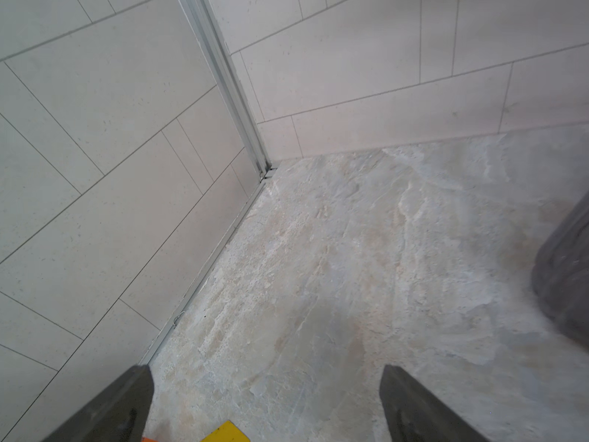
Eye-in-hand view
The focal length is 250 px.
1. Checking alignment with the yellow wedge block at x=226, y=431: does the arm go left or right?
Left.
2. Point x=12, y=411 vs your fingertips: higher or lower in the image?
Lower.
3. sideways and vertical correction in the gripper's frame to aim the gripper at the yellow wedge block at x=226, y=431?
3.5 cm to the left and 14.9 cm down.
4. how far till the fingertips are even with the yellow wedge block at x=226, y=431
Approx. 5.5 cm.
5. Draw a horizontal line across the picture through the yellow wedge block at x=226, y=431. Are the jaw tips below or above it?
Above.
